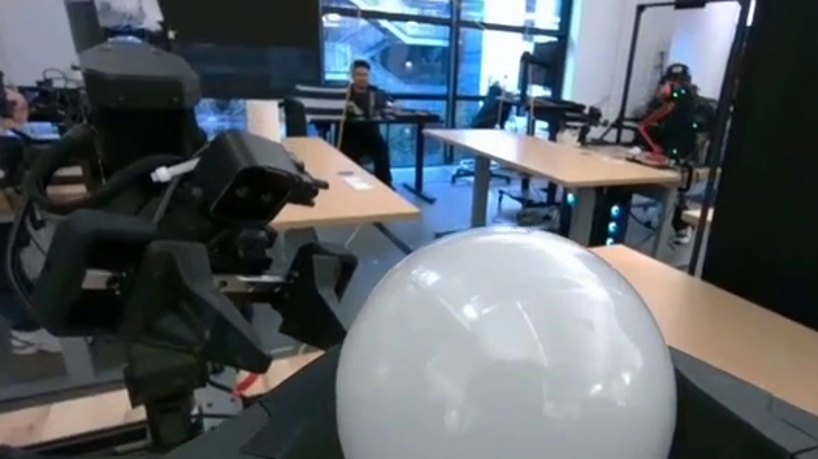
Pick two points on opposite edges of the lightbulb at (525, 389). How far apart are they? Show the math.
Physical size ≈ 5.5 cm
Endpoints: (336, 389), (675, 389)
Size in the image = 675 - 336 = 339 px
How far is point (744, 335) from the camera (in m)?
1.05
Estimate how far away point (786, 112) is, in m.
1.12
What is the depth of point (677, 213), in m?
3.17
